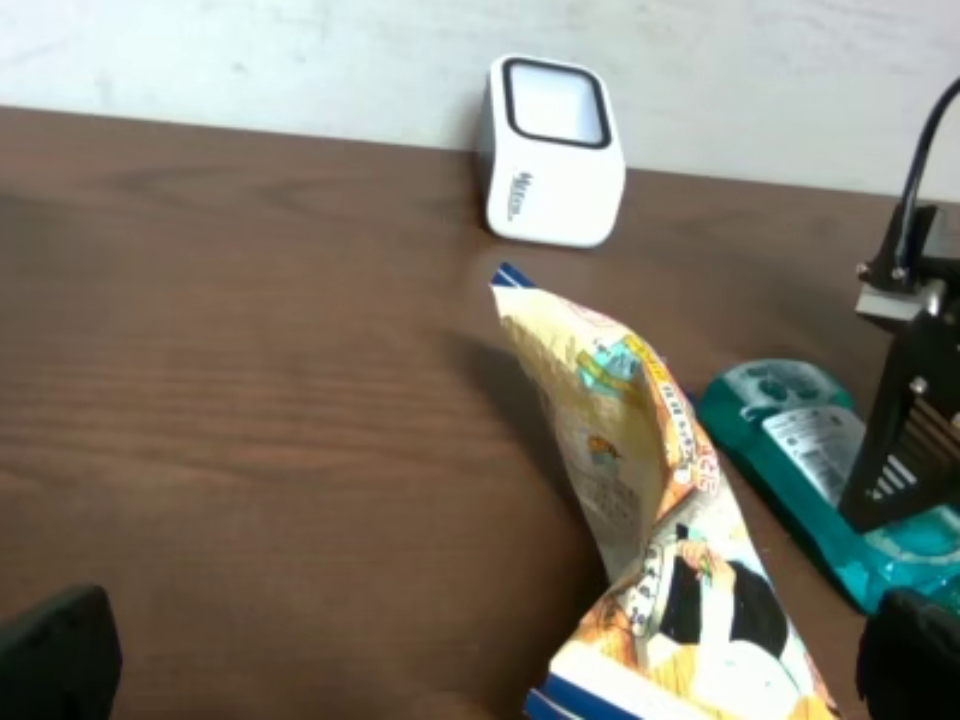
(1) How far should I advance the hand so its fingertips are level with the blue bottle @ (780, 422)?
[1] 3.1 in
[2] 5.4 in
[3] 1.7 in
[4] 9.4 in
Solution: [4] 9.4 in
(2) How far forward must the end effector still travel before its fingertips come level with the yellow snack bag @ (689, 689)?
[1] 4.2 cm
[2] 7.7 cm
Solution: [2] 7.7 cm
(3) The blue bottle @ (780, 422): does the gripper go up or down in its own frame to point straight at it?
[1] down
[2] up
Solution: [1] down
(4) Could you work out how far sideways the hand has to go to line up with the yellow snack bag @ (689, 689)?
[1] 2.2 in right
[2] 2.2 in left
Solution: [1] 2.2 in right
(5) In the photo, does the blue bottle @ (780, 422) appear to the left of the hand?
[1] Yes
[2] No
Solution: [2] No
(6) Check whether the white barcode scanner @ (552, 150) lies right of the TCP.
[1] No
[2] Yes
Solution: [2] Yes
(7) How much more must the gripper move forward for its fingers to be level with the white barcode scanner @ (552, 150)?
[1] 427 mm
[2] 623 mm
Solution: [1] 427 mm
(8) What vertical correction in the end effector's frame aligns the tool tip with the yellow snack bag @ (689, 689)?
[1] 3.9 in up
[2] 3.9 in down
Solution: [2] 3.9 in down
